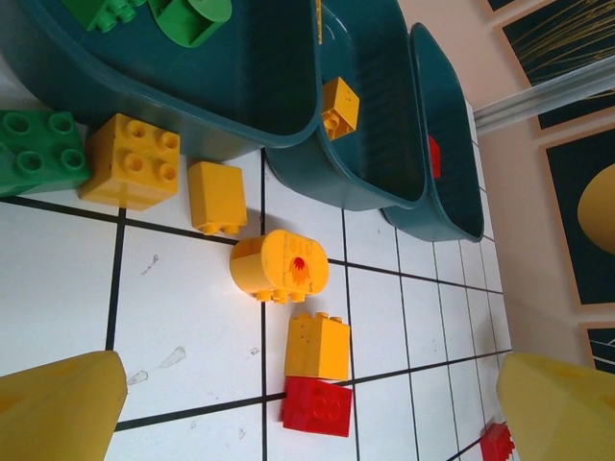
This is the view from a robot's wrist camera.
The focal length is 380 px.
Pushing the green brick near 38,149 to the red brick near 319,406 moves it, in depth from the camera, farther
If the yellow brick near 319,347 were picked up and set down at the green brick near 38,149, it would have traveled across the image to the left.
The red brick near 319,406, compared to the green brick near 38,149, appears on the right side in the image.
The answer for where the green brick near 38,149 is vertically in the image relative to the red brick near 319,406 is up.
